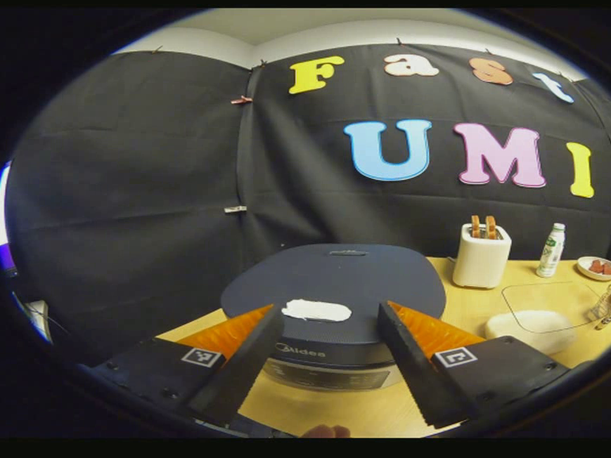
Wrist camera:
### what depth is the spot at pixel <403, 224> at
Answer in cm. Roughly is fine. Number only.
78

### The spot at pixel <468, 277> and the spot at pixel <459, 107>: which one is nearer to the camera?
spot at pixel <468, 277>

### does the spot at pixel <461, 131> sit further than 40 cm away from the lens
yes

